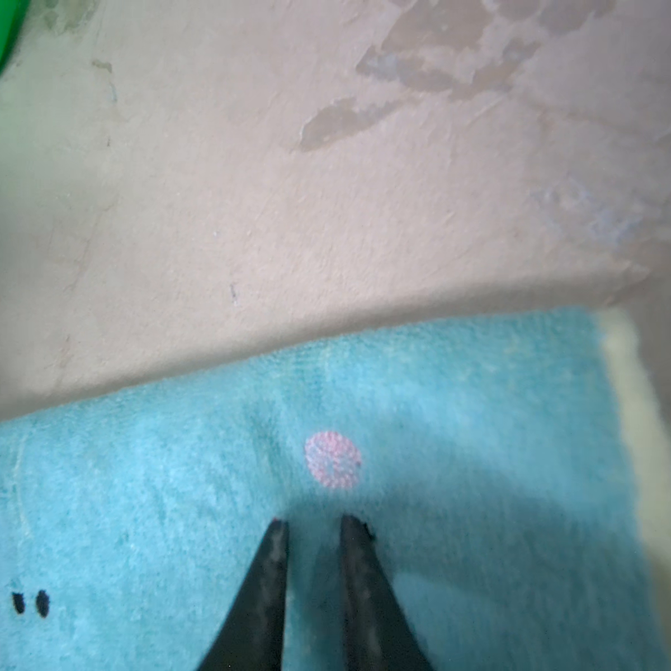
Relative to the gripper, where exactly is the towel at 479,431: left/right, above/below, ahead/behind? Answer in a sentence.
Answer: The towel at 479,431 is 37 mm right, 31 mm up and 3 mm forward.
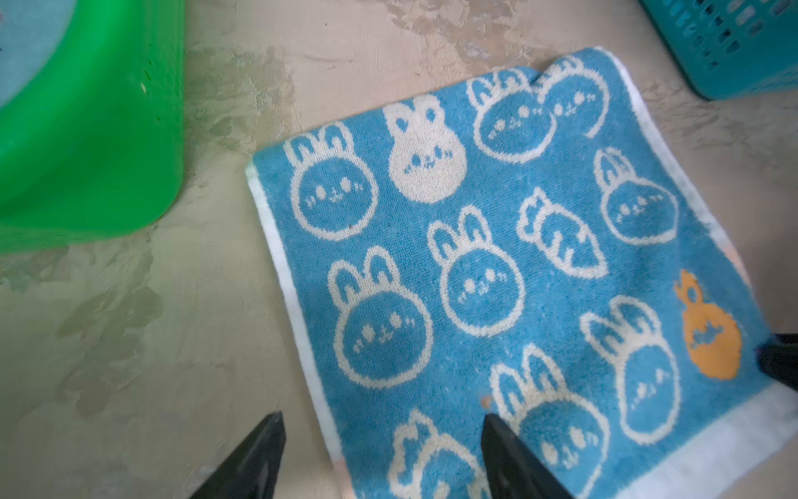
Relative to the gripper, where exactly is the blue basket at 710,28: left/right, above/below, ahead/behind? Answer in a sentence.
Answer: The blue basket is 236 mm right, 124 mm up and 175 mm forward.
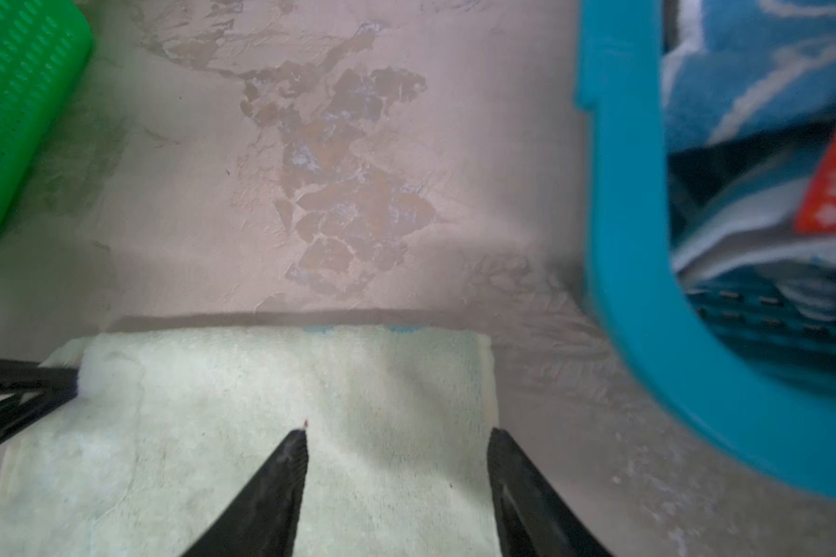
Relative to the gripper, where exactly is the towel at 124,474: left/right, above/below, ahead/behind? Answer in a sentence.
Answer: The towel at 124,474 is 143 mm left, 76 mm down and 43 mm forward.
